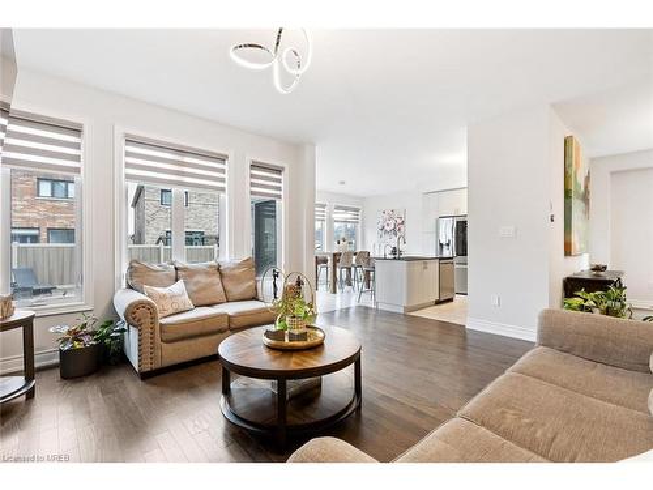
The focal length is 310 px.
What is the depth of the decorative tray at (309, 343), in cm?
189.6
